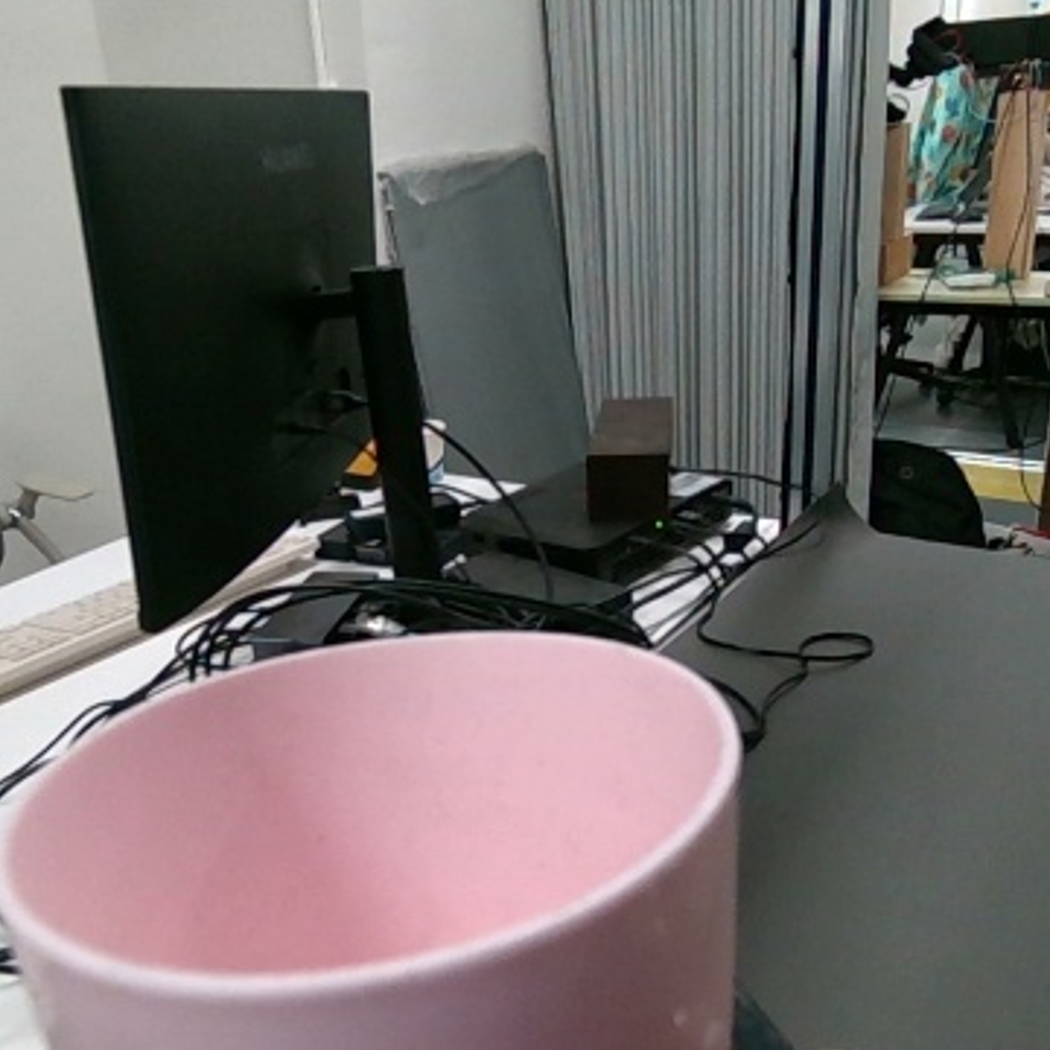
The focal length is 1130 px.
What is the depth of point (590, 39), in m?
2.339
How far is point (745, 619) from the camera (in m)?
1.007
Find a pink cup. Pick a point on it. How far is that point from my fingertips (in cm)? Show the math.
Where the fingertips would meet: pixel (451, 1028), depth ≈ 16.4 cm
Pink cup: pixel (368, 917), depth ≈ 13.6 cm
Ahead = object depth - fingertip depth = 13.6 - 16.4 = -2.8 cm
Right of the fingertips ≈ -0.8 cm
Down from the fingertips ≈ -2.4 cm
Total distance = √(ahead² + right² + down²) = √((-2.8)² + (-0.8)² + (-2.4)²) = 3.8 cm
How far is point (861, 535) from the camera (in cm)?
118.1
